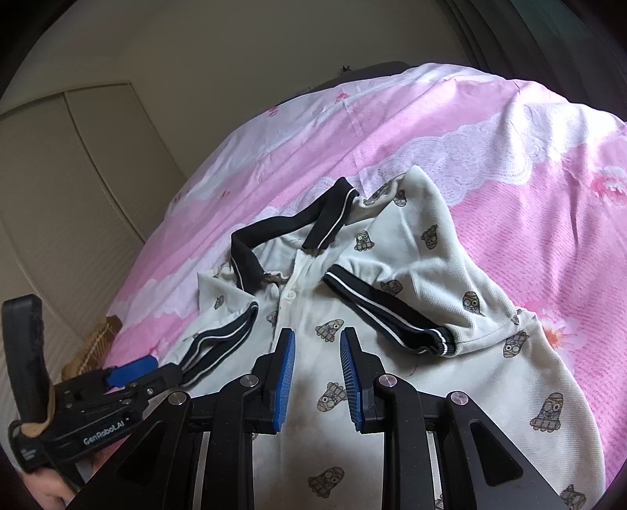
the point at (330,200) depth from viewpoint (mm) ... 260
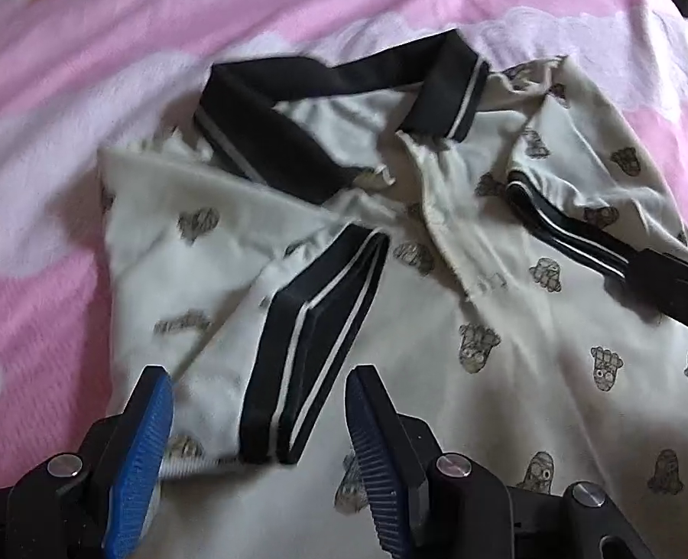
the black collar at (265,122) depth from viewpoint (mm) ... 232
